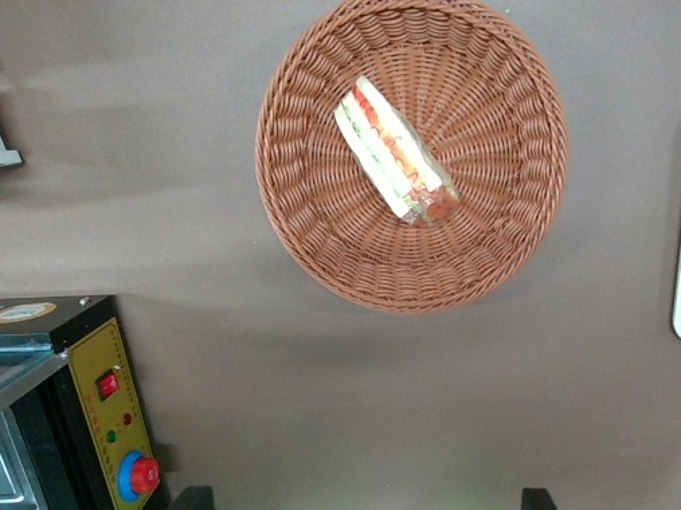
[request] Relative move from jaws to the sandwich at (395, 150)?
A: right 0.1 cm, down 15.4 cm, forward 30.4 cm B: right 0.1 cm, up 15.4 cm, forward 30.4 cm
[reply] B: right 0.1 cm, up 15.4 cm, forward 30.4 cm
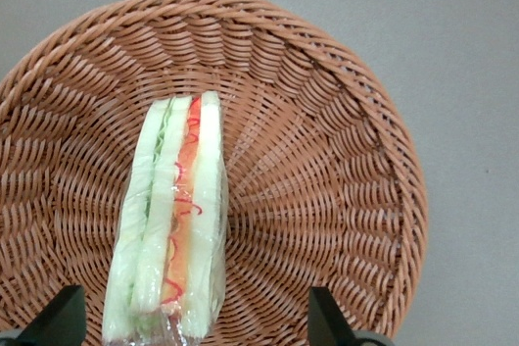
[request] Relative move from jaws to the basket at (323, 156)?
A: right 8.1 cm, down 4.4 cm, forward 11.4 cm B: right 8.1 cm, up 4.4 cm, forward 11.4 cm C: left 8.1 cm, up 4.4 cm, forward 11.4 cm D: left 8.1 cm, down 4.4 cm, forward 11.4 cm
[reply] B: right 8.1 cm, up 4.4 cm, forward 11.4 cm
